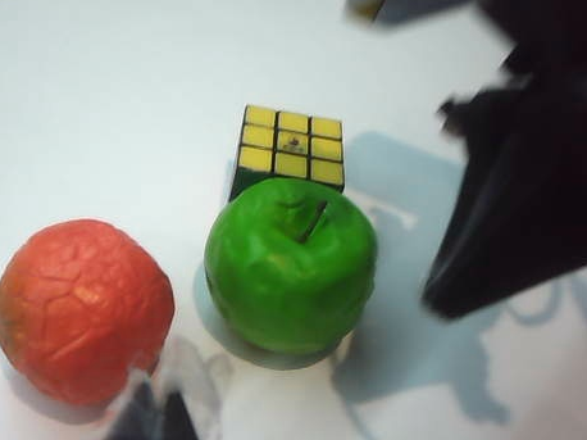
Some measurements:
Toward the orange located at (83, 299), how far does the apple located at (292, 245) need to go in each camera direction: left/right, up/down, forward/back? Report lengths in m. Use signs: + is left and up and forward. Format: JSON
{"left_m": 0.083, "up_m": -0.016, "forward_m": -0.032}
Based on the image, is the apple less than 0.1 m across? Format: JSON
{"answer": true}
